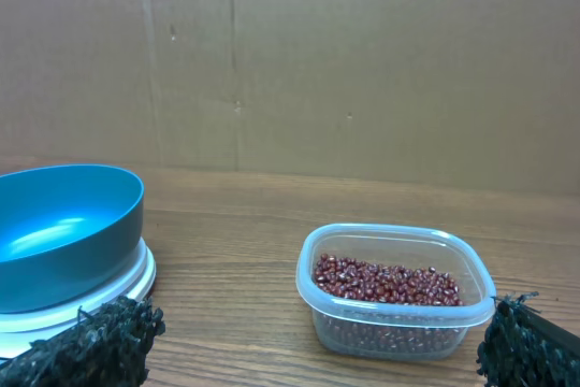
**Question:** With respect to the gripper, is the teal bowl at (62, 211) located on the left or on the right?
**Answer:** The teal bowl at (62, 211)? left.

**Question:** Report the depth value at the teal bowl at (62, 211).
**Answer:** The depth is 36.5 centimetres.

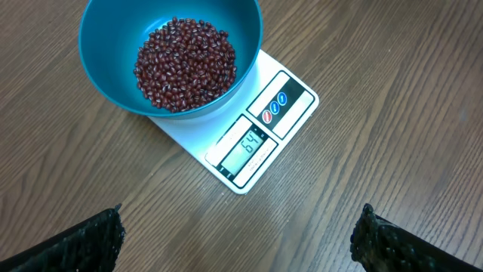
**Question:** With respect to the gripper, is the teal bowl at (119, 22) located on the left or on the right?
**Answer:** The teal bowl at (119, 22)? left.

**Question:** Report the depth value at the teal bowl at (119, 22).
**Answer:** The depth is 26.0 centimetres.

